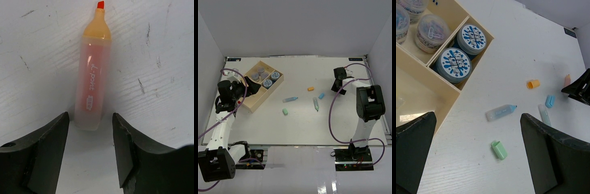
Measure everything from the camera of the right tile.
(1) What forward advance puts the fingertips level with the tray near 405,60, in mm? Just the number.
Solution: 139
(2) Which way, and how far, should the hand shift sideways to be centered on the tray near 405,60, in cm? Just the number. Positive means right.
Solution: -13
